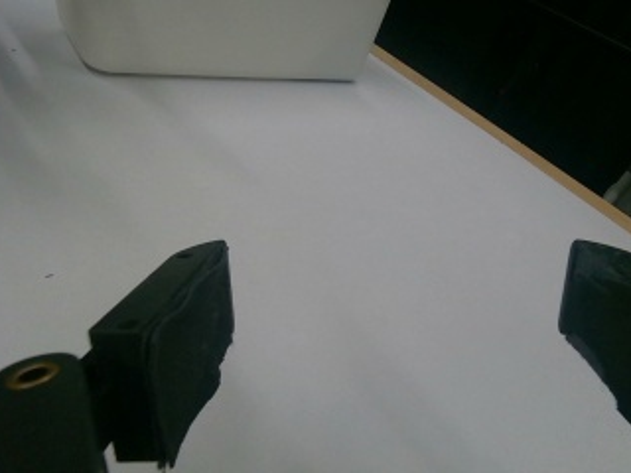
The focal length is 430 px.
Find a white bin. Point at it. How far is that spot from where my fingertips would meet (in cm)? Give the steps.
Where the fingertips would meet: at (391, 269), depth ~ 11.2 cm
White bin: at (221, 38), depth ~ 34.4 cm
Forward = object depth - fingertip depth = 34.4 - 11.2 = 23.2 cm
Right of the fingertips ~ -11.8 cm
Down from the fingertips ~ -17.0 cm
Straight-line distance = sqrt(forward**2 + right**2 + down**2) = sqrt(23.2**2 + (-11.8)**2 + (-17.0)**2) = 31.1 cm
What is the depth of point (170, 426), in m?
0.07
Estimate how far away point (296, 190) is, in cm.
28.9
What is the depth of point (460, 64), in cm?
156.3
